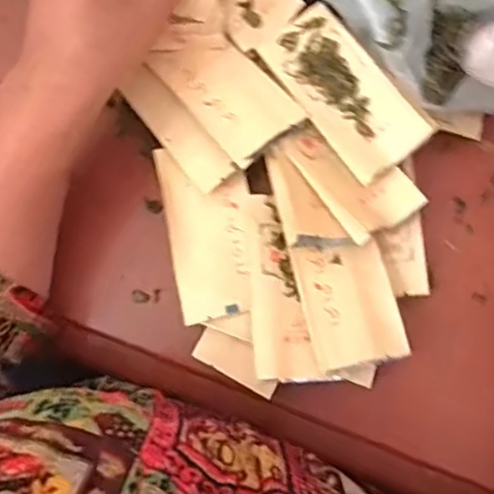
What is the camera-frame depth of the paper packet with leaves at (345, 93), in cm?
37.0
